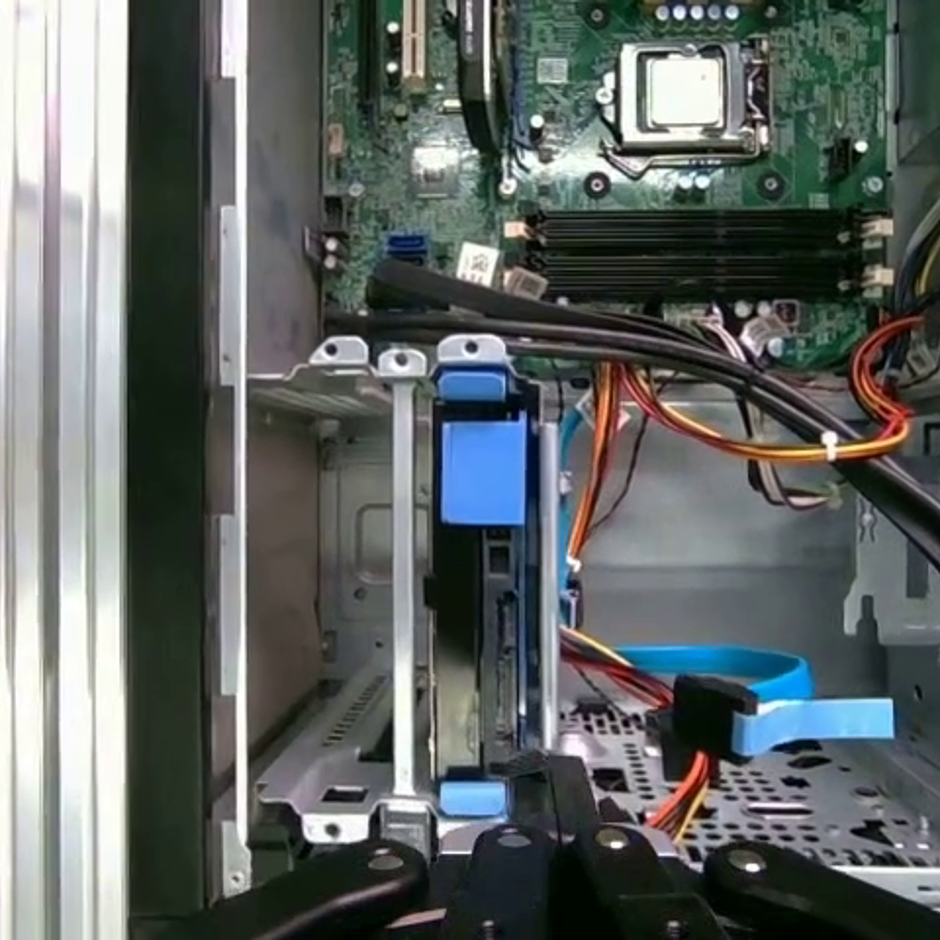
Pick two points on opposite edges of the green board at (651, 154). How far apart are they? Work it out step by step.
True size ≈ 24.1 cm
Edges: (326, 154), (884, 154)
Size in the image = 884 - 326 = 558 px
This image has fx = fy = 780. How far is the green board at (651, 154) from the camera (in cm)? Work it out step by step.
Depth = focal length * true size / size in the image = 780 * 24.1 / 558 = 33.7 cm
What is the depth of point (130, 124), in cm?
18.3
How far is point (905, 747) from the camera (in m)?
0.30
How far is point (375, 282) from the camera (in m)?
0.29
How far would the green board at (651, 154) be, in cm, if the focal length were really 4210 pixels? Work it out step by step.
Depth = focal length * true size / size in the image = 4210 * 24.1 / 558 = 181.8 cm
